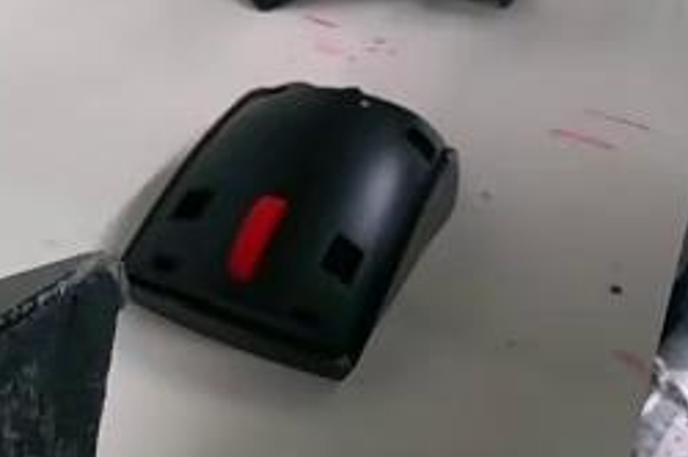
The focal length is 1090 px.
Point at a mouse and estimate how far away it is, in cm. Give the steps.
Pixel: (290, 227)
Edges: (190, 154), (400, 286)
Apparent span = sqrt((400 - 190)^2 + (286 - 154)^2) = 248 px
True span ≈ 5.7 cm
Depth = focal length * true span / apparent span = 1090 * 5.7 / 248 = 25.1 cm
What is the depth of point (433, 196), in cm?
26.6
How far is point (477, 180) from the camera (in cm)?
30.6
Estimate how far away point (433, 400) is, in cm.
23.3
